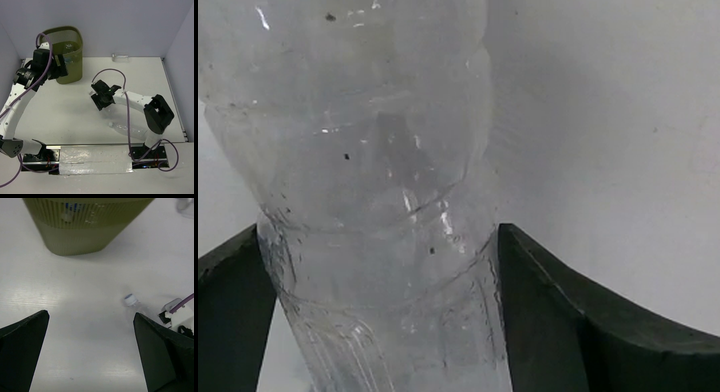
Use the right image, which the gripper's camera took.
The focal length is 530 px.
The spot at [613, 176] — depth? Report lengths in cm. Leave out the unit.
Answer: 20.4
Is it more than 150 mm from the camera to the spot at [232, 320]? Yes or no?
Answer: No
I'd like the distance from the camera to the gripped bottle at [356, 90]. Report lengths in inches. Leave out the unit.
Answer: 5.2
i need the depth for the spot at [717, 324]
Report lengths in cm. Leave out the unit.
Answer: 25.3
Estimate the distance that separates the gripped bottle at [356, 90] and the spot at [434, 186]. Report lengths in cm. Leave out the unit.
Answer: 3.3
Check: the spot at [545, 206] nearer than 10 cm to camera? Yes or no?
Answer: No
